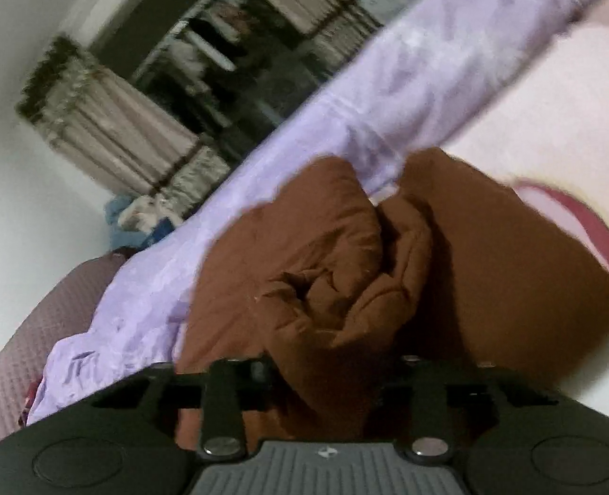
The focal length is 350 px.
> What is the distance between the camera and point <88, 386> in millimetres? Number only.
840
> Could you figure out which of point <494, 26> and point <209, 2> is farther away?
point <209, 2>
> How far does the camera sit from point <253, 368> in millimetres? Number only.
97
